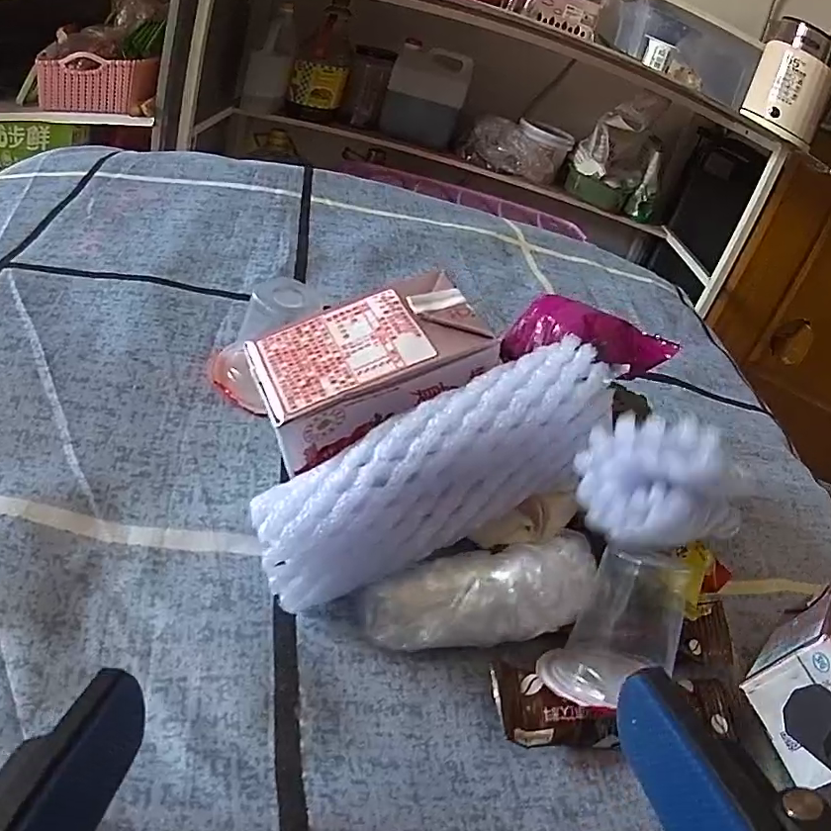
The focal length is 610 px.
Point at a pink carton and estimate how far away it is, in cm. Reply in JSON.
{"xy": [378, 354], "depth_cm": 16.9}
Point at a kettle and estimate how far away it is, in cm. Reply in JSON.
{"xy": [801, 73], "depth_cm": 61.7}
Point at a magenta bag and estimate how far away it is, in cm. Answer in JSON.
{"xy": [548, 319], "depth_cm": 20.0}
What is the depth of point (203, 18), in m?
0.69
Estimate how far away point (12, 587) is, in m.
0.15
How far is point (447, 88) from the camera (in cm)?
98.3
